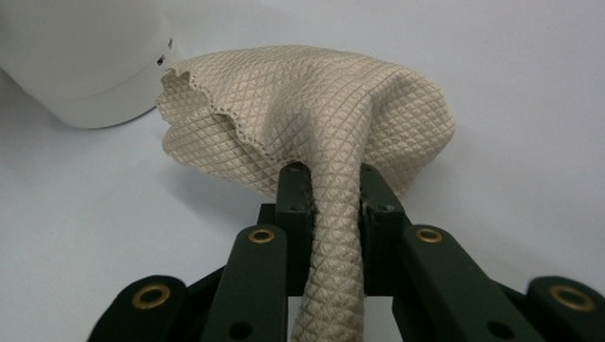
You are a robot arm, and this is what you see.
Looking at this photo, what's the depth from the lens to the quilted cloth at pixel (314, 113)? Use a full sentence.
The quilted cloth at pixel (314, 113) lies at roughly 8.7 cm from the camera.
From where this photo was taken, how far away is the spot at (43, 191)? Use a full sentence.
The distance from the camera to the spot at (43, 191) comes out to 16.2 cm.
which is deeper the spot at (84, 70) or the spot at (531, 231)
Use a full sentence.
For the spot at (84, 70) versus the spot at (531, 231), the deeper object is the spot at (84, 70).
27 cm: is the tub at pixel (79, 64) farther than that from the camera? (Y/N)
N
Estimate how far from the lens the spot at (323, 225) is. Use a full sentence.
Seen from the camera, the spot at (323, 225) lies at a depth of 7.8 cm.
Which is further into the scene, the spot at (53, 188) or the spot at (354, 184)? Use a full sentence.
Given the spot at (53, 188) and the spot at (354, 184), the farther one from the lens is the spot at (53, 188).
